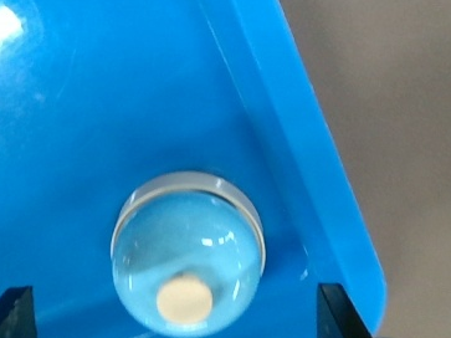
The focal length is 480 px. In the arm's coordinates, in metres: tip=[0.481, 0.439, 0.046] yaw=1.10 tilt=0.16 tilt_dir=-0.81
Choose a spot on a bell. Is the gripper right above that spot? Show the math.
Bell: at (189, 252)
Going straight down, the gripper lands at: (177, 280)
Gap right in the picture: about 0.004 m
Gap up in the picture: about 0.008 m
Picture right, in the arm's axes = (cos(yaw), sin(yaw)) = (cos(1.10), sin(1.10)) = (0.454, 0.891)
Picture up, in the arm's axes = (-sin(yaw), cos(yaw)) = (-0.891, 0.454)
Move = gap right * picture right + gap up * picture up = 0.004 * (0.454, 0.891) + 0.008 * (-0.891, 0.454) = (-0.005, 0.007) m
Goal = tip + move = (0.481, 0.439) + (-0.005, 0.007) = (0.476, 0.446) m
Length of the move = sqrt((-0.005)^2 + 0.007^2) = 0.009 m
Lined up (within 0.02 m)? 0.009 < 0.02, so yes
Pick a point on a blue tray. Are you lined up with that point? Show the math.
Blue tray: at (265, 66)
Going straight down, the gripper lands at: (177, 280)
Gap right in the picture: about 0.031 m
Gap up in the picture: about 0.075 m
Picture right, in the arm's axes = (cos(yaw), sin(yaw)) = (cos(1.10), sin(1.10)) = (0.454, 0.891)
Picture up, in the arm's axes = (-sin(yaw), cos(yaw)) = (-0.891, 0.454)
Move = gap right * picture right + gap up * picture up = 0.031 * (0.454, 0.891) + 0.075 * (-0.891, 0.454) = (-0.053, 0.062) m
Goal = tip + move = (0.481, 0.439) + (-0.053, 0.062) = (0.428, 0.501) m
Length of the move = sqrt((-0.053)^2 + 0.062^2) = 0.082 m
Lined up (within 0.02 m)? 0.082 >= 0.02, so no
